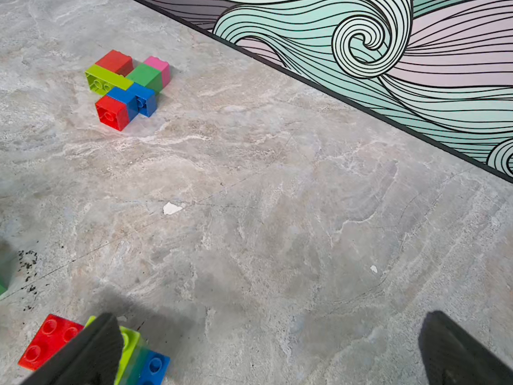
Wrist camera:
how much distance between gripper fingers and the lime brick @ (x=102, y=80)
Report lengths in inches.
approximately 17in

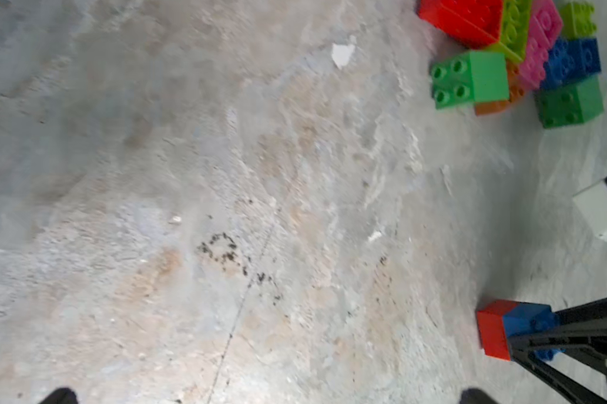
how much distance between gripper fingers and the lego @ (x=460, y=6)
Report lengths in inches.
approximately 11in

